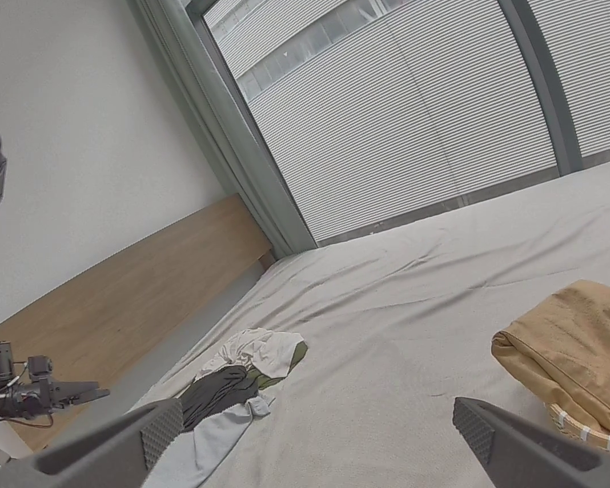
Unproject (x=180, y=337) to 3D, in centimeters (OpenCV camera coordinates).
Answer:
(-55.3, 40.9, 122.3)

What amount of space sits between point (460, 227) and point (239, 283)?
3.742 feet

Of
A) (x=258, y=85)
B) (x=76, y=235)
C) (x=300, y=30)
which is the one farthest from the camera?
(x=258, y=85)

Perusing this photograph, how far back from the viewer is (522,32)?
2.772ft

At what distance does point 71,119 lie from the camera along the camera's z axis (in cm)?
108.1

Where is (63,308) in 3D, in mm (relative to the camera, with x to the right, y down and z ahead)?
(-854, 219, 860)

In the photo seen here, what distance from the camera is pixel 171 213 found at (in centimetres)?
141.2

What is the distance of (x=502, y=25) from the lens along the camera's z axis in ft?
3.066

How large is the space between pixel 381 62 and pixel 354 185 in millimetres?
621

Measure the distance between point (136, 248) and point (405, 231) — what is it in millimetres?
1155

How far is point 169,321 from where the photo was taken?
115.4 centimetres

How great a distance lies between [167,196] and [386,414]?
54.37 inches

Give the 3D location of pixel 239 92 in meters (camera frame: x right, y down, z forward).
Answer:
(-0.381, -0.876, 1.593)

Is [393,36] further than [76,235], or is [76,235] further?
[393,36]

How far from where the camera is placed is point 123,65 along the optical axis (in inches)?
52.97

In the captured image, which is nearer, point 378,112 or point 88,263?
point 88,263

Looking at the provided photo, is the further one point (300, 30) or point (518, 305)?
point (300, 30)

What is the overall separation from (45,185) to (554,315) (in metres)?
1.566

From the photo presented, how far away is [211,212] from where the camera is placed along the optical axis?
1528mm

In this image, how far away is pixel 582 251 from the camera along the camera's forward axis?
531 millimetres

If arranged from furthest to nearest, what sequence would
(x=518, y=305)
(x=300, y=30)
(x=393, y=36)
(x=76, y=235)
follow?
1. (x=300, y=30)
2. (x=393, y=36)
3. (x=76, y=235)
4. (x=518, y=305)

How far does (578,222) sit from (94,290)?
63.09 inches

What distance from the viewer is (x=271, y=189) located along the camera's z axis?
1594 mm
